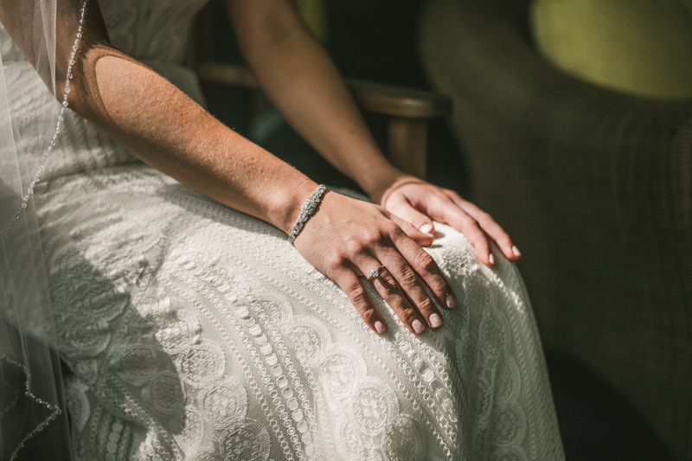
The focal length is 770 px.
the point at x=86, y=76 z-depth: 651 millimetres
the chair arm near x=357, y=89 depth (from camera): 908 millimetres
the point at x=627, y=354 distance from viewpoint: 1122 millimetres
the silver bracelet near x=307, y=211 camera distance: 687 millimetres
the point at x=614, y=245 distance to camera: 1065 millimetres
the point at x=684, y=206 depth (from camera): 929 millimetres
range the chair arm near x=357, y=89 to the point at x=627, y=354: 566 millimetres
